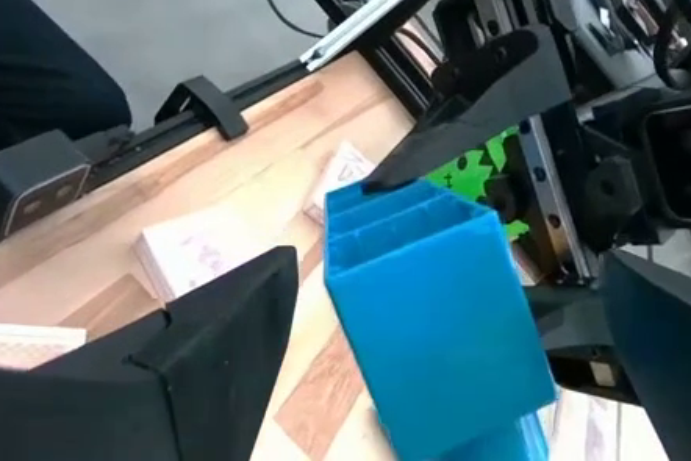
Prompt: Report fingertip-to-blue brick located at (x=422, y=274) range.
Response: 22 millimeters

